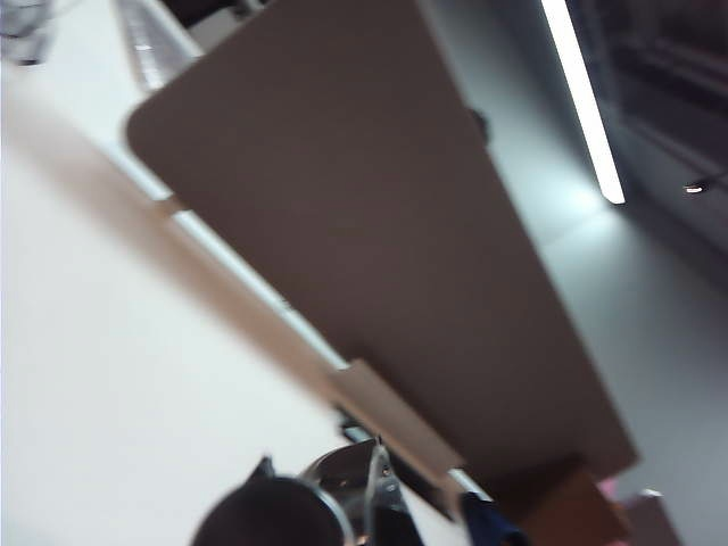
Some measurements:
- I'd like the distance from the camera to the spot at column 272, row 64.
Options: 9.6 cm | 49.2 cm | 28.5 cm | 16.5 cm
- 49.2 cm
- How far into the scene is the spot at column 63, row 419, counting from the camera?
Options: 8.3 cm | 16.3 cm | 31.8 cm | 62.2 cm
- 31.8 cm
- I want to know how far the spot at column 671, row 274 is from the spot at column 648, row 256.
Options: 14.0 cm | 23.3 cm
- 23.3 cm
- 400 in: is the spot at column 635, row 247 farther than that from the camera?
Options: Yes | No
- No
